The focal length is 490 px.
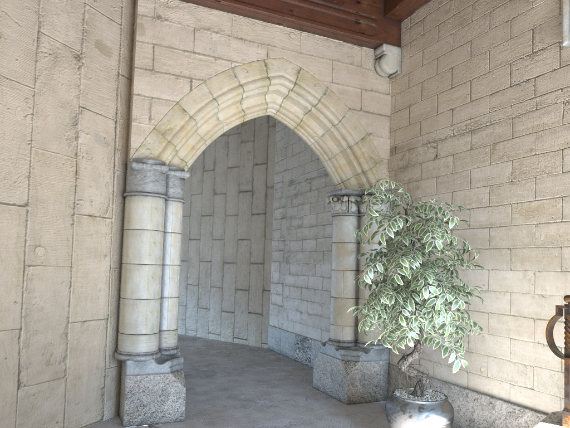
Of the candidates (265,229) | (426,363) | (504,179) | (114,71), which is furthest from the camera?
(265,229)

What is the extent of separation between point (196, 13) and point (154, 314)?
216cm

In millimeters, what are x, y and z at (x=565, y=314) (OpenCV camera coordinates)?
(1320, 362, 2322)

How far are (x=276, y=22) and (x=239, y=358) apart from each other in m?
3.61

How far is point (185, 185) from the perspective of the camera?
7581mm

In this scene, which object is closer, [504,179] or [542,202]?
[542,202]

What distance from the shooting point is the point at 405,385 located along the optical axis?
384 cm

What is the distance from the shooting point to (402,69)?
4114 millimetres

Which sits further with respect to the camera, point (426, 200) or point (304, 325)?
point (304, 325)

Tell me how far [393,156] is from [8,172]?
9.39 feet

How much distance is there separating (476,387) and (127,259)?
8.03ft

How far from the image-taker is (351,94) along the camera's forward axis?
4.08 m

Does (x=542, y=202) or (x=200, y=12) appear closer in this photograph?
(x=542, y=202)

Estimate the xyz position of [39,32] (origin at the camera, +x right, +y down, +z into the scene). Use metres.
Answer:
(-1.41, -1.18, 2.84)

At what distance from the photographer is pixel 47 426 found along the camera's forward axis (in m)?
2.90

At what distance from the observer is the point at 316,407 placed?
3.79 metres

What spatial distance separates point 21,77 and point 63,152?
47cm

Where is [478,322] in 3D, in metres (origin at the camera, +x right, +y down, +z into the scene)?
(1.27, 0.56, 3.23)

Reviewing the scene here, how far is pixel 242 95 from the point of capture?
3756mm

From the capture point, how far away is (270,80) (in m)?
3.78

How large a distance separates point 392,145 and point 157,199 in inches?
80.0

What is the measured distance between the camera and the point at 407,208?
3.05 m

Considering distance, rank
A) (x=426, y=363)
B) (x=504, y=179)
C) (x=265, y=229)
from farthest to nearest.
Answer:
(x=265, y=229) → (x=426, y=363) → (x=504, y=179)
